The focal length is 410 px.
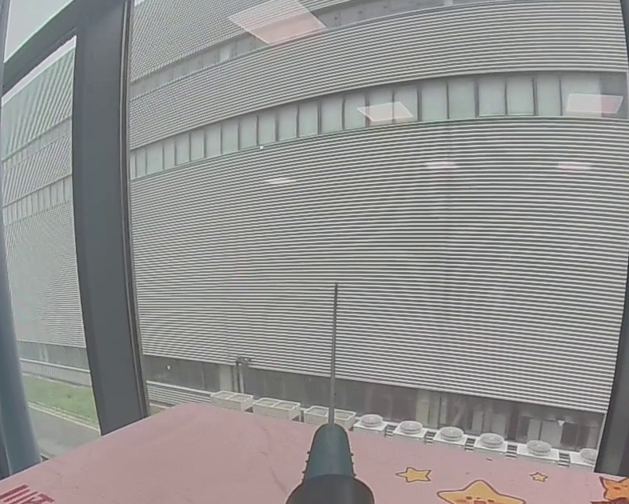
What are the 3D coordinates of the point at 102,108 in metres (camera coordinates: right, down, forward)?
(-0.683, -0.509, 1.338)

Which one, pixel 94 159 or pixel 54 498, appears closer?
pixel 54 498

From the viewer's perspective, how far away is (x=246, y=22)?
116.6 centimetres

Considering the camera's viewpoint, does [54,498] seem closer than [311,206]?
Yes

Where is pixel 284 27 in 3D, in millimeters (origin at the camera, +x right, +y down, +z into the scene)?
(-79, -601, 1108)

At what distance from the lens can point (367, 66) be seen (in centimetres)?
99.8

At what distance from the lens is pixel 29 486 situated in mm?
360

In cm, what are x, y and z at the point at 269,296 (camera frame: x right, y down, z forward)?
(-12.0, 11.7, 112.1)

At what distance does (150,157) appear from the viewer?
53.18 inches

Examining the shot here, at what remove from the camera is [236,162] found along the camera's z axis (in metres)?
1.174

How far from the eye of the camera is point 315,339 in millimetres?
1052

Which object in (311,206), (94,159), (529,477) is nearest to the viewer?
(529,477)

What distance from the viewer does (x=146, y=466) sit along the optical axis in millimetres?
417

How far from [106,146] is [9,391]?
1084 millimetres

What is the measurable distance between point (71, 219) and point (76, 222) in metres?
0.341

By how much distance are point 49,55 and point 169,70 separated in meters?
0.750

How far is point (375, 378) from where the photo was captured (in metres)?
0.969

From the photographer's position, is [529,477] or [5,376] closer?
[529,477]

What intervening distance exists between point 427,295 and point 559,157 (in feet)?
1.320

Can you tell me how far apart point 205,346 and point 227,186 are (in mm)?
478

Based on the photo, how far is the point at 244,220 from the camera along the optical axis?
116.1cm

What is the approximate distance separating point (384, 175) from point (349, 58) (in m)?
0.310

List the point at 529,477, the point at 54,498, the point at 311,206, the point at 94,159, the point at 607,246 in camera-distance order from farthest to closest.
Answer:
the point at 94,159
the point at 311,206
the point at 607,246
the point at 529,477
the point at 54,498
